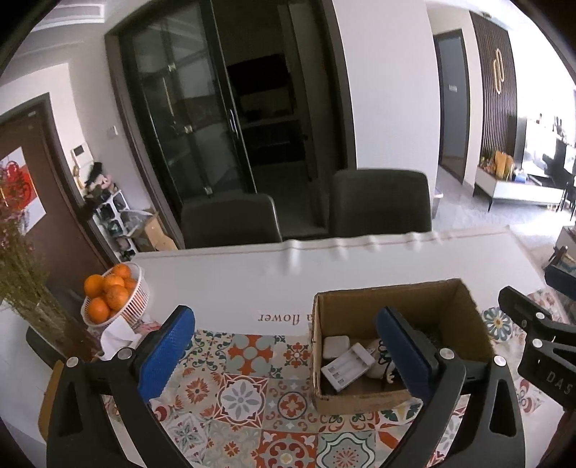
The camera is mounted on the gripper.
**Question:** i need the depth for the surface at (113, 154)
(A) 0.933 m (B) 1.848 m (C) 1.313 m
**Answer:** C

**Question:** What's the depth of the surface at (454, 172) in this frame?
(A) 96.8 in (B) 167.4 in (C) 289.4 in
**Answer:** A

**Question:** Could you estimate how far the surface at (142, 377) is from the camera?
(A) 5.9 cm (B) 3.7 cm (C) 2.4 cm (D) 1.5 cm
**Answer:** A

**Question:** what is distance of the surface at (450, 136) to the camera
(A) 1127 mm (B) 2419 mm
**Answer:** B

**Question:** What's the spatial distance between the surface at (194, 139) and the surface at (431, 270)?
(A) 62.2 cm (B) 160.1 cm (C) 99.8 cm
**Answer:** B

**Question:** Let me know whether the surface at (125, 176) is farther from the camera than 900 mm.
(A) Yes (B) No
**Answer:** A

